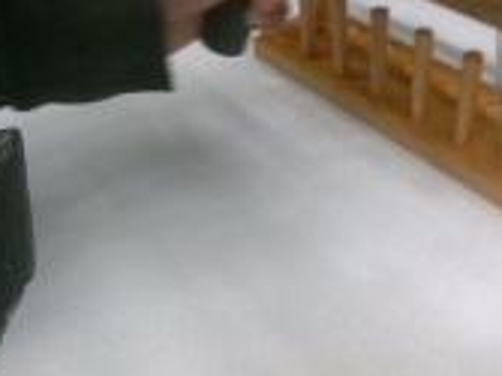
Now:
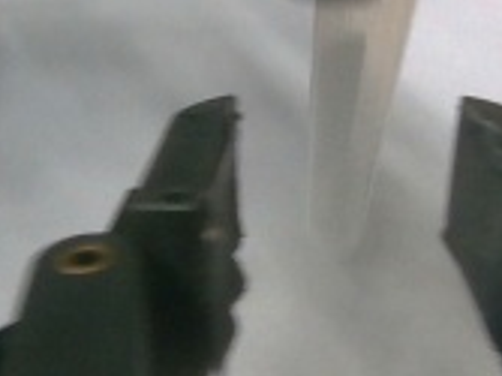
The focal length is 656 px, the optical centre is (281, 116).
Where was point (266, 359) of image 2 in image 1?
out of view
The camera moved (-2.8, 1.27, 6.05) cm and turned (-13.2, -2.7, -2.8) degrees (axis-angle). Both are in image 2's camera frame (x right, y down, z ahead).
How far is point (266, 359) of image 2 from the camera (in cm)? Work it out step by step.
Match in image 1: out of view, so can't triangulate
Estimated depth ≈ 19.5 cm
